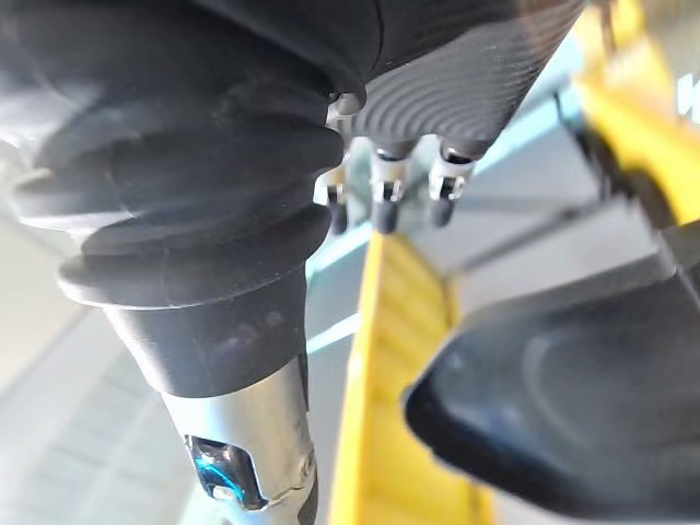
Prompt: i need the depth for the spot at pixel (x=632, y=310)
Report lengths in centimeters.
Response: 10.1 centimeters

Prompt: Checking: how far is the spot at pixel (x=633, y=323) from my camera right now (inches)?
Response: 4.1 inches

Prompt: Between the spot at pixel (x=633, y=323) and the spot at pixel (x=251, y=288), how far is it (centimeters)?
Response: 11.7 centimeters

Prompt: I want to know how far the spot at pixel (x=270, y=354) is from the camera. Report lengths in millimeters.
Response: 77 millimeters

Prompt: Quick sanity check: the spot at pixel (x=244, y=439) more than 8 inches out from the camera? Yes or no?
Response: no

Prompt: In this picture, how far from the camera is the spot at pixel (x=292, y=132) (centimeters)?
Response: 5.4 centimeters

